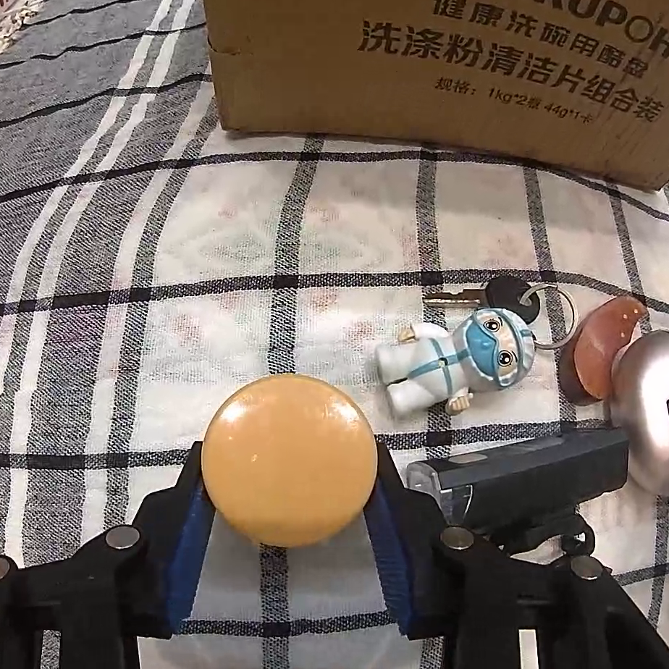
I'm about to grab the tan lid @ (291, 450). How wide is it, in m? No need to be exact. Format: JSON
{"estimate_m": 0.04}
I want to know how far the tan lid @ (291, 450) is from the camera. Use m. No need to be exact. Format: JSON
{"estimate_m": 0.09}
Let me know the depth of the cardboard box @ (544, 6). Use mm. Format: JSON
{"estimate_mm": 93}
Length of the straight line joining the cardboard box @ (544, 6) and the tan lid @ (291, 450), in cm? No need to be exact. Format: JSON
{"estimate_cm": 15}
